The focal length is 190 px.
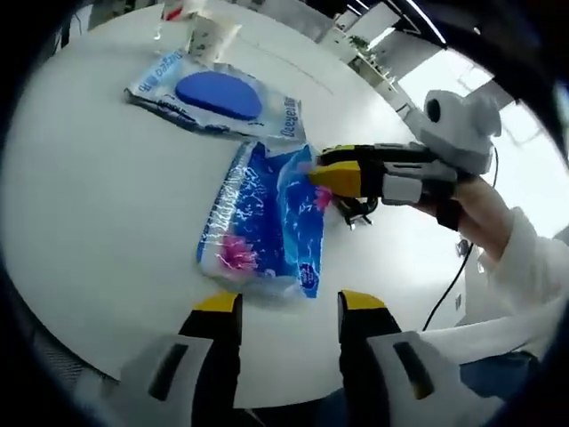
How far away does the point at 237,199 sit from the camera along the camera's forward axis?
0.498ft

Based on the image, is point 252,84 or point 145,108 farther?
point 252,84

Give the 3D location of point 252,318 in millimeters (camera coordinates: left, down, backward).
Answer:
(29, 84, -127)

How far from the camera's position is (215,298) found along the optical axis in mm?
92

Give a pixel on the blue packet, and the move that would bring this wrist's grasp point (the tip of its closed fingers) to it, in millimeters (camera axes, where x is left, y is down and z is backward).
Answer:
(267,222), offset (16, -42, -23)

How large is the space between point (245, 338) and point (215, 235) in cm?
8.4

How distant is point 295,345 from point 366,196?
5.83 inches

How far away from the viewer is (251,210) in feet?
0.503

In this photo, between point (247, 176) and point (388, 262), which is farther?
point (388, 262)

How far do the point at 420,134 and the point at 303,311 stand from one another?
21.3 cm

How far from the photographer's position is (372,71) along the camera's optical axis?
8.051 feet

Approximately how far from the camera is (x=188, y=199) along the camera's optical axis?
0.133 metres

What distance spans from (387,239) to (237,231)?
23.9 centimetres

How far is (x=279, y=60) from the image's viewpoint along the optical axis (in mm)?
320

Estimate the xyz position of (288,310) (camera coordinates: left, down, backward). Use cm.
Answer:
(0.2, 8.6, -14.5)

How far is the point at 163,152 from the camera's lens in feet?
0.428

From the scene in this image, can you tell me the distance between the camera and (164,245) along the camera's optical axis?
0.111 m

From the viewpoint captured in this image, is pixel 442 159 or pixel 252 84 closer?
pixel 442 159
